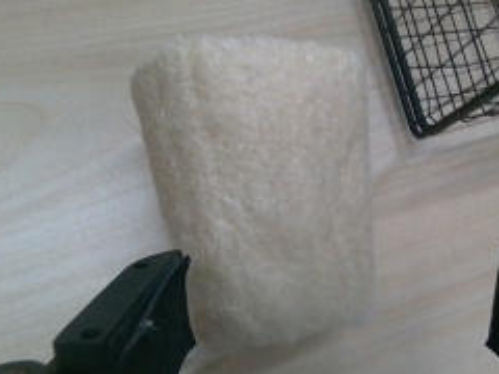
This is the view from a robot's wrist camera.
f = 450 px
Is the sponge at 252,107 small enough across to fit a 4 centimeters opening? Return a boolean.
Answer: false
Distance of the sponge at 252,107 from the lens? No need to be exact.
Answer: approx. 4 inches
